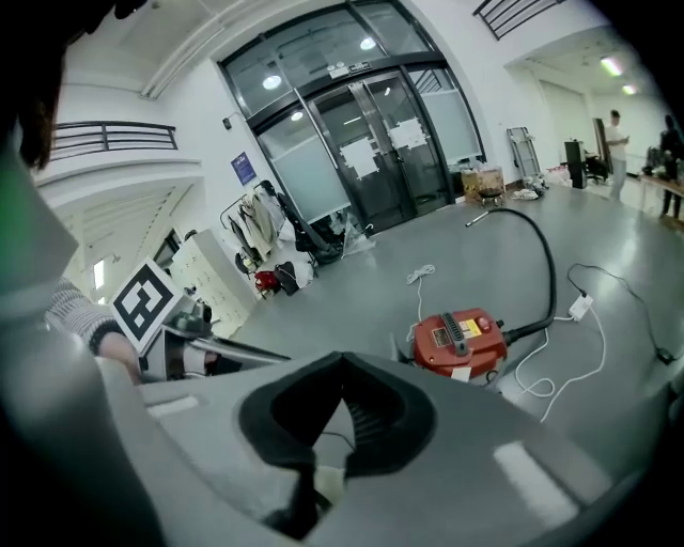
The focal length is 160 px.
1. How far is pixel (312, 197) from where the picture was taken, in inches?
97.4
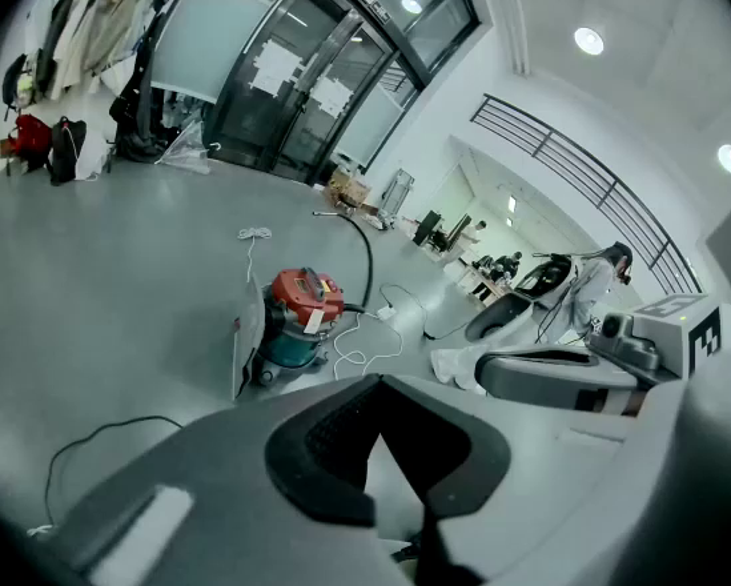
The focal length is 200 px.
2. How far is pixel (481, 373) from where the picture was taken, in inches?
4.6
